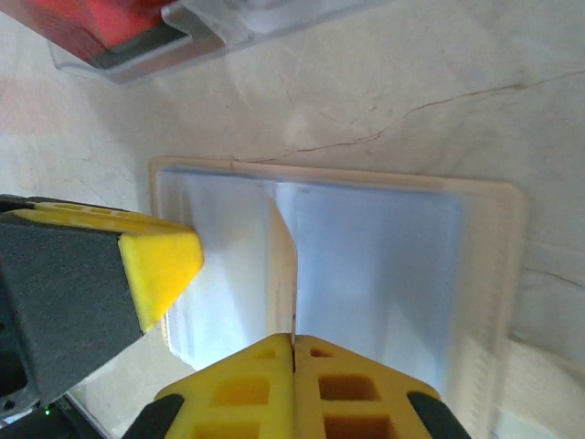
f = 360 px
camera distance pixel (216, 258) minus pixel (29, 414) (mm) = -212
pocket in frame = yes
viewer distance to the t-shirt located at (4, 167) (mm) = not in the image
